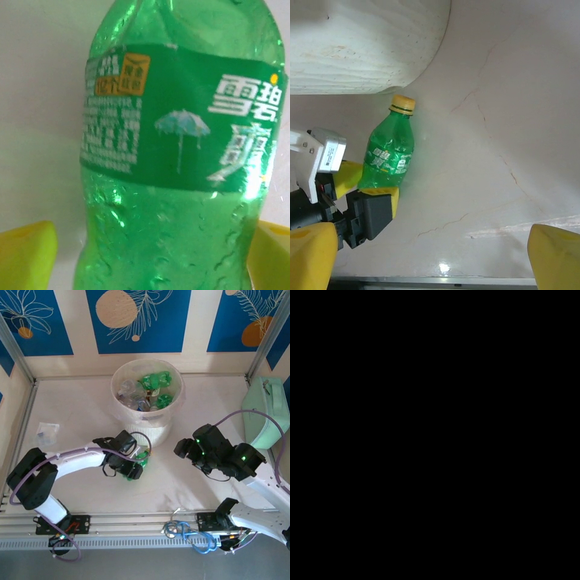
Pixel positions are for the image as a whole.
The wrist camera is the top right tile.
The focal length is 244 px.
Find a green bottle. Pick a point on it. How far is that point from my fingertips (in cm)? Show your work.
Where the fingertips would meet: at (433, 235), depth ≈ 9.4 cm
Green bottle: at (390, 152), depth ≈ 30.3 cm
Ahead = object depth - fingertip depth = 30.3 - 9.4 = 20.9 cm
Right of the fingertips ≈ -4.9 cm
Down from the fingertips ≈ -2.9 cm
Total distance = √(ahead² + right² + down²) = √(20.9² + (-4.9)² + (-2.9)²) = 21.7 cm
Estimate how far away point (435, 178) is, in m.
0.333
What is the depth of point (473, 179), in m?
0.304
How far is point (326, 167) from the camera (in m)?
0.258
